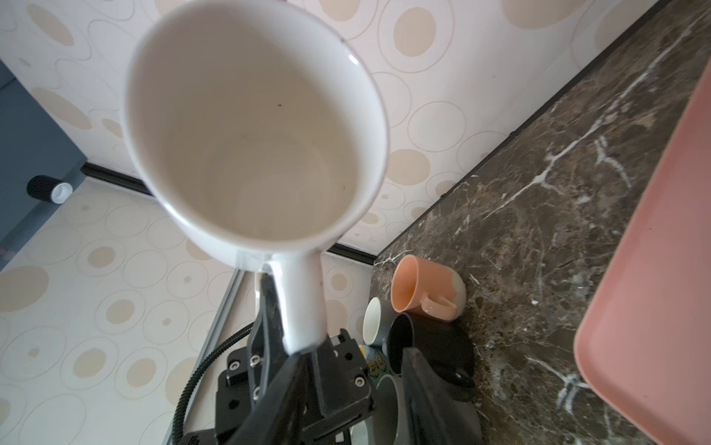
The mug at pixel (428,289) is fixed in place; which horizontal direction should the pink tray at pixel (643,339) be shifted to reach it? left
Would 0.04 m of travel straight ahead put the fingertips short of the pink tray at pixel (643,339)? yes
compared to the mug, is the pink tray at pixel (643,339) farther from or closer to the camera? closer
